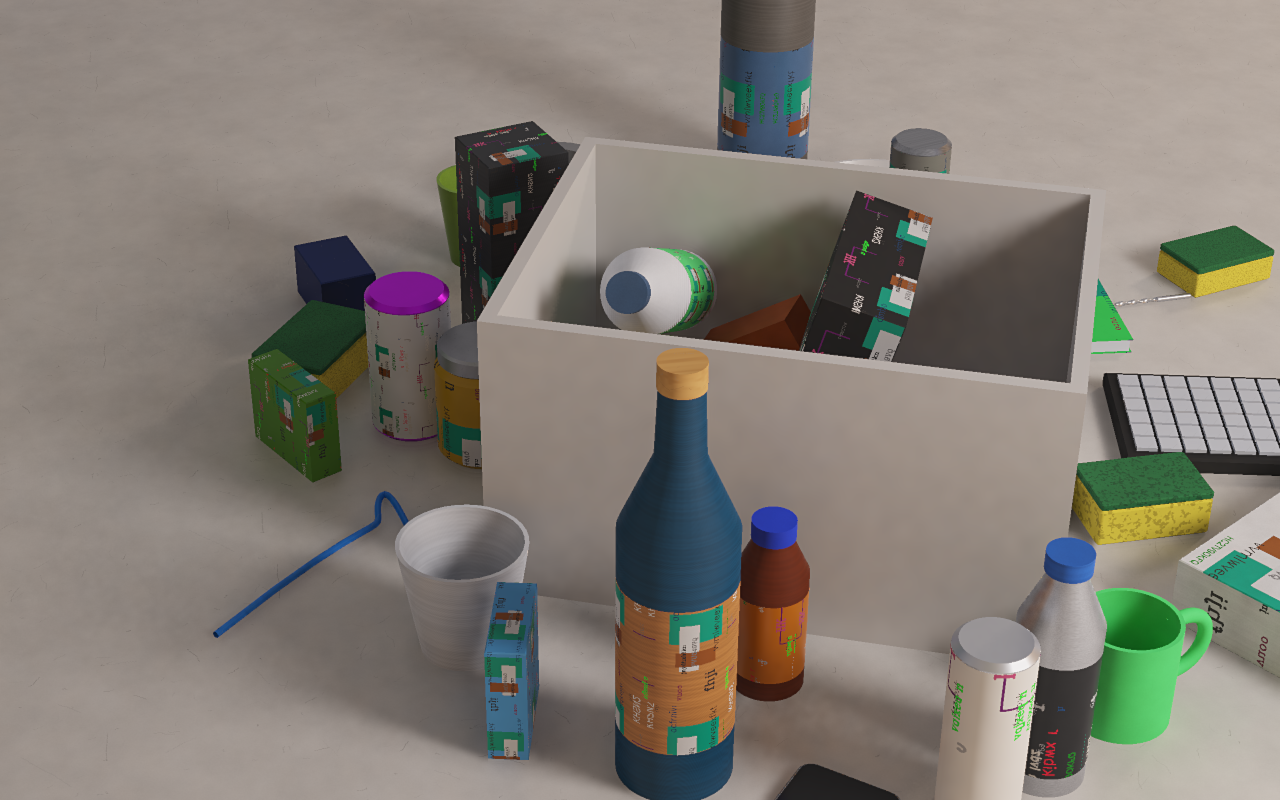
Quick one: how much further out is the box seen at (869, 282) than the bottle seen at (1063, 667)?
1: 0.43 m 2: 0.90 m 3: 0.20 m 4: 0.10 m
Answer: 3
Which is the far one, the sponge seen at (1215, 261) or the point at (478, 538)?
1: the sponge seen at (1215, 261) 2: the point at (478, 538)
Answer: 1
the depth at the point at (733, 616)?
1: 1.31 m 2: 2.01 m
Answer: 1
If I drew a straight line from the point at (818, 457) to the bottle seen at (1063, 667), how long would it be?
1: 0.39 m 2: 0.22 m
Answer: 2
Along the viewing direction, how far away is the point at (1268, 617)?
1: 0.93 m 2: 1.46 m 3: 2.29 m 4: 3.59 m
Answer: 2
Checking: how far is the point at (818, 457) from my camera right now?
1: 2.22 m 2: 1.43 m
Answer: 2
Roughly how far is the sponge seen at (1215, 261) from the box seen at (869, 282) in the actual scene?
1: 2.70 m 2: 1.58 m 3: 0.54 m 4: 0.92 m
Answer: 3
How far from the camera would you say the point at (67, 585) is?
1: 0.78 m 2: 1.55 m
Answer: 2
